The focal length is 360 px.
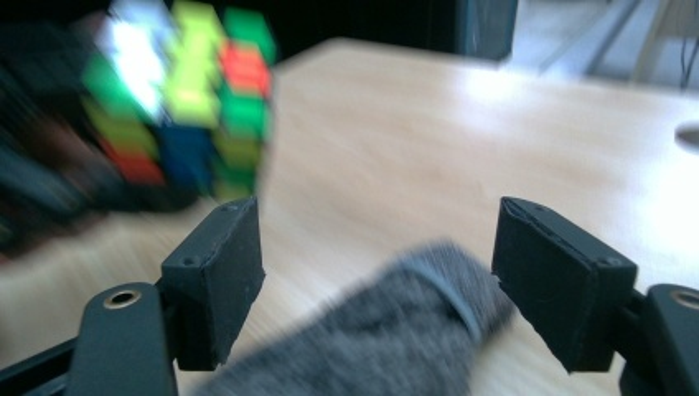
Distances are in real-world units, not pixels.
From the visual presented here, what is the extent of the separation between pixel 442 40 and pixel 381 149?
1217mm

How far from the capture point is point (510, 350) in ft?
0.683

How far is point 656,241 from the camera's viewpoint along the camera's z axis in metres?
0.248

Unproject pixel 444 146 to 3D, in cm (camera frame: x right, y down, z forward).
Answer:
(10.0, -5.4, 37.3)

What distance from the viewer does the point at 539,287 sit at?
8.1 centimetres

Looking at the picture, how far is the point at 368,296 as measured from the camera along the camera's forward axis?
175 millimetres

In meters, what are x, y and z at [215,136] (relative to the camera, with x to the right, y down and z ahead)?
(-0.057, -0.026, 0.152)

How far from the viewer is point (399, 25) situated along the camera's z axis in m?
1.362

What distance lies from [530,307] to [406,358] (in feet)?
0.269

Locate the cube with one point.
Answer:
[185, 103]

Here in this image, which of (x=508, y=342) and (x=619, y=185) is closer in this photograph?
(x=508, y=342)

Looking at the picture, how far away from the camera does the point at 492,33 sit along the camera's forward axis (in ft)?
5.686

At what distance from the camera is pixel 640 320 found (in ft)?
0.203

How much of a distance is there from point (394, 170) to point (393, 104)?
0.138 m

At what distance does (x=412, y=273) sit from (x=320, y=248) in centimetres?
13.0

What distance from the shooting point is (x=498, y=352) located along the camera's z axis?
0.208 m

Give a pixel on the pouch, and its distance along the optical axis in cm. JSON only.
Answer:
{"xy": [388, 339], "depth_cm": 16.0}

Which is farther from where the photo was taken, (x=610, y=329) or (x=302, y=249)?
(x=302, y=249)

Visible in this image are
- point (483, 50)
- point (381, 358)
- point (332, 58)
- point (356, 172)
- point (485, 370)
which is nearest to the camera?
point (381, 358)
